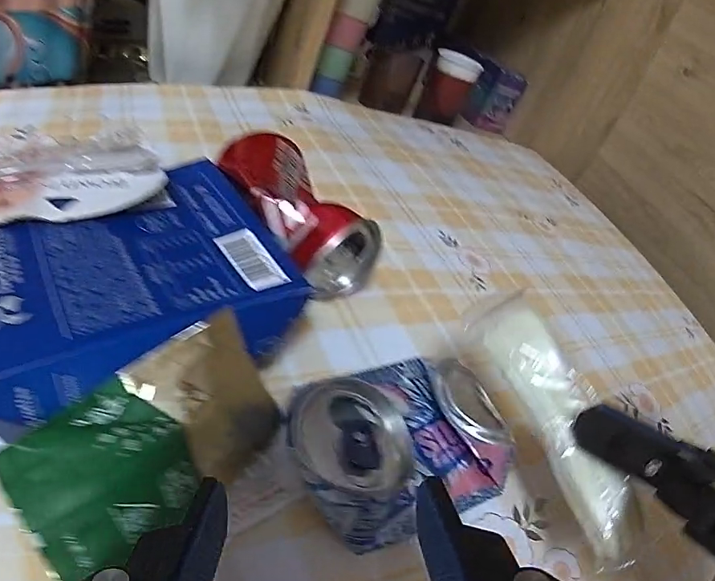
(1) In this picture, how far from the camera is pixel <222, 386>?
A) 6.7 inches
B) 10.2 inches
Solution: A)
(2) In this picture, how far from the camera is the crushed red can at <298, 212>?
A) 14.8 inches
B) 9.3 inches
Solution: B)
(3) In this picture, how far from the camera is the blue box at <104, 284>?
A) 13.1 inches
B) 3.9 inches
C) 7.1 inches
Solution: C)
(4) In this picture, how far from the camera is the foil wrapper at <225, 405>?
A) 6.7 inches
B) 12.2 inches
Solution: A)
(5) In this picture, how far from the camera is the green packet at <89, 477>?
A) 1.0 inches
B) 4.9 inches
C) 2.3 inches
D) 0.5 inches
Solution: B)
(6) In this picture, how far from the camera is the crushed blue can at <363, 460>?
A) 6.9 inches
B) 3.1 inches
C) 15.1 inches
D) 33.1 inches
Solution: A)
